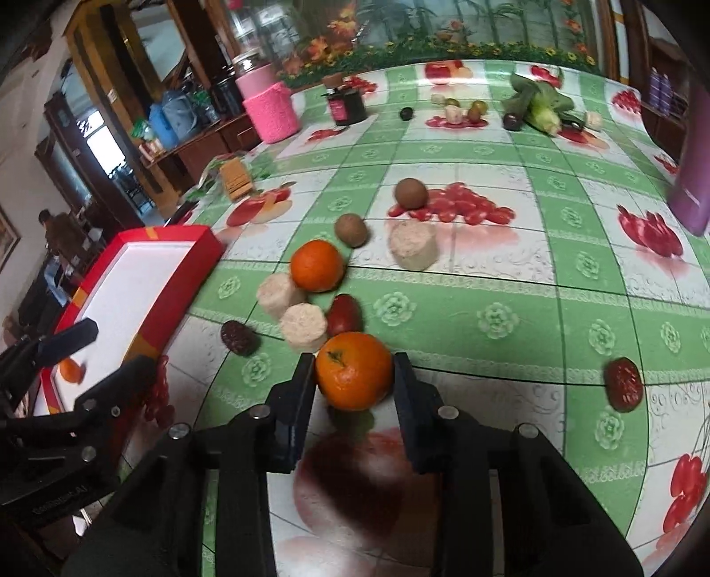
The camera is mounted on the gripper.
Q: which of the worktop located at x=510, y=275 and the spot at x=285, y=127 does the camera see from farther away
A: the spot at x=285, y=127
Q: What distance is there between the spot at x=152, y=128 and the spot at x=285, y=127? No need to be exact. Spell it out.
A: one hundred fifty-nine centimetres
Q: ok so the spot at x=465, y=476 and the smooth red date located at x=344, y=314, which one is further away from the camera in this shot
A: the smooth red date located at x=344, y=314
Q: Pick the farther one: the spot at x=400, y=453 or the wrinkled dark date located at x=239, y=338.
A: the wrinkled dark date located at x=239, y=338
Q: the spot at x=434, y=254 further from lens than the spot at x=309, y=403
A: yes
Q: Using depth, how far is the wrinkled dark date located at x=239, y=338 from the worktop located at x=510, y=275? No need to be exact. Spell it out.
A: sixteen centimetres
Q: Could you check which is nearer to the camera, the spot at x=152, y=128 or the spot at x=564, y=324?
A: the spot at x=564, y=324
